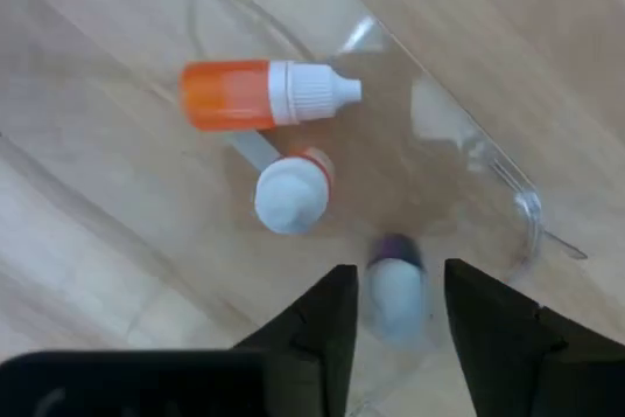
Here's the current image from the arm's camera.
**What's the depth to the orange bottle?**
Depth: 0.099 m.

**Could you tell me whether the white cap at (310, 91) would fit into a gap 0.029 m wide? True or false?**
true

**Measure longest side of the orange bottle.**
Estimated 0.048 m.

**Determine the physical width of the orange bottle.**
It measures about 0.017 m.

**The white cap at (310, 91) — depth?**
Estimated at 0.101 m.

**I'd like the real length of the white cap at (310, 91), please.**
Maybe 0.026 m.

